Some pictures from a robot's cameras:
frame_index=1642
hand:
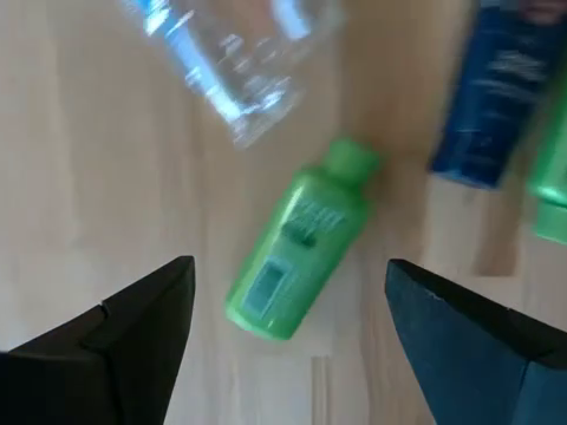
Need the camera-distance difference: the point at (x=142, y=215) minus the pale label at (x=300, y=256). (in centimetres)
2.6 cm
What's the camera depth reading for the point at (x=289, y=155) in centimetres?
18.1 cm
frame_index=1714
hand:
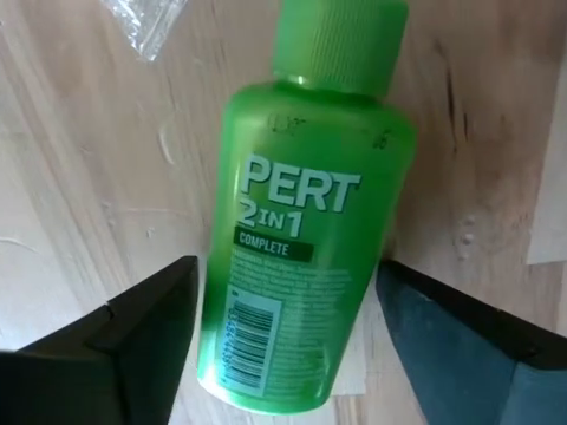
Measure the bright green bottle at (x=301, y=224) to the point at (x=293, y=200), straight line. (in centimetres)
0.5 cm
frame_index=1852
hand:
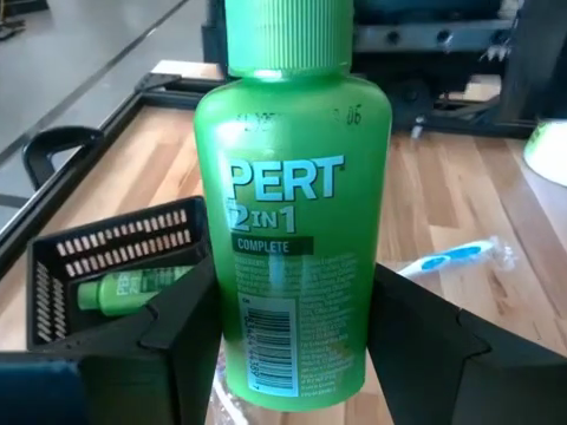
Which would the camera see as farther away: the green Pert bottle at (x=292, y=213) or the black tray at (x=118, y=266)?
The black tray
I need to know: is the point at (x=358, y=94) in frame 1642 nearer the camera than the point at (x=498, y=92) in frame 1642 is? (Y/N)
N
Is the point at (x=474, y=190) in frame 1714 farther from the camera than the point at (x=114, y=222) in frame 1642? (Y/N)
N
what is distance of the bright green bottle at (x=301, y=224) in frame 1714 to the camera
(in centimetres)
7.3 cm
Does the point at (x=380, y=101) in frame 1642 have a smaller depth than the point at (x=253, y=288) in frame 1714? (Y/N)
N
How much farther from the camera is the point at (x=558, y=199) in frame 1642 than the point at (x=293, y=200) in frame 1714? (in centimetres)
9.3 cm
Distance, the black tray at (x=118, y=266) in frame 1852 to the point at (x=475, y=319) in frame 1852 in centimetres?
34.3 cm
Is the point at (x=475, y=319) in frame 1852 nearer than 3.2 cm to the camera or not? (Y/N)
N
